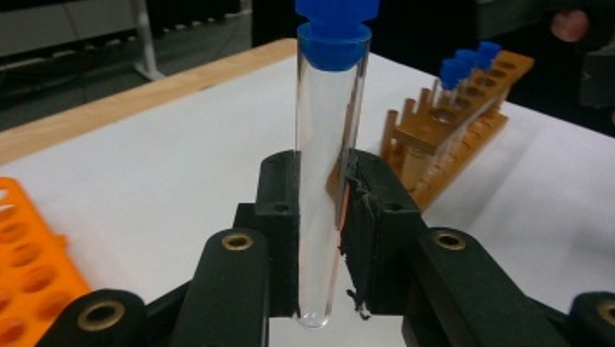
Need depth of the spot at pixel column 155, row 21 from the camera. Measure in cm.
215.1
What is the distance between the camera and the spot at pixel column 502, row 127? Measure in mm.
460
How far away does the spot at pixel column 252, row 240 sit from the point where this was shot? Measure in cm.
7.1
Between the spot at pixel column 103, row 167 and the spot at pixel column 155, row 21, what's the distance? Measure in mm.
2132
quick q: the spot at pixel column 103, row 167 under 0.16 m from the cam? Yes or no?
no
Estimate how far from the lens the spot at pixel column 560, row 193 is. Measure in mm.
381
